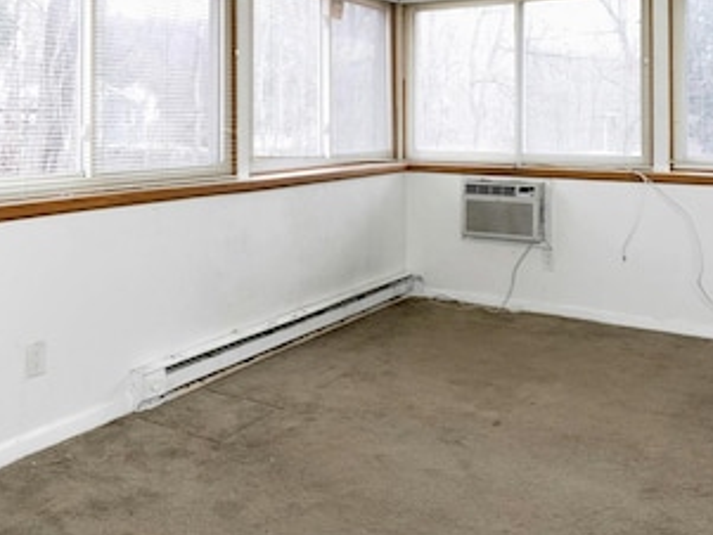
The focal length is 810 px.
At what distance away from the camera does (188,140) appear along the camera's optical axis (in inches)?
149

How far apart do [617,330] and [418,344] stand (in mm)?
1193

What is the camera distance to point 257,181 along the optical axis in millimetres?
4060

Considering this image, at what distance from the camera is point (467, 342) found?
173 inches

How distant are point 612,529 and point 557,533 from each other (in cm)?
17

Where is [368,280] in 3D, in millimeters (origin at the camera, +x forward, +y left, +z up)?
(5131, -77, -77)

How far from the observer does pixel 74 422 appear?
3108 millimetres

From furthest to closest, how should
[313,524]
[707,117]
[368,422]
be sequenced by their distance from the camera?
[707,117]
[368,422]
[313,524]

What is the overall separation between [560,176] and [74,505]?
11.1ft

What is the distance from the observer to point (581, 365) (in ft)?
13.0

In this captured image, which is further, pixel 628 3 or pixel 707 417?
pixel 628 3

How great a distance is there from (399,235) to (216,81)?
194cm

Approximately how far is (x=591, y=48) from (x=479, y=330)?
1818 millimetres

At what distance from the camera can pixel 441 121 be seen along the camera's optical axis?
543 cm

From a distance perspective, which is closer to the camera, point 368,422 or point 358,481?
point 358,481

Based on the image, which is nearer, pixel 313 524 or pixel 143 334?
pixel 313 524

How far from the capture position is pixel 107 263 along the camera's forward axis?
3244 millimetres

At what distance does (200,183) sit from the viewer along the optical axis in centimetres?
378

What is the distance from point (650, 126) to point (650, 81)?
0.84ft

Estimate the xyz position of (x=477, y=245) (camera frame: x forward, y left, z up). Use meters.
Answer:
(5.25, -0.79, 0.15)

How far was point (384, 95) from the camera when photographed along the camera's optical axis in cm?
544

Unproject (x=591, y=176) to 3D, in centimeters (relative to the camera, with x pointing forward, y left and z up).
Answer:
(475, -139, 54)

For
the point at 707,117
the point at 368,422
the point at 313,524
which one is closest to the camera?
the point at 313,524
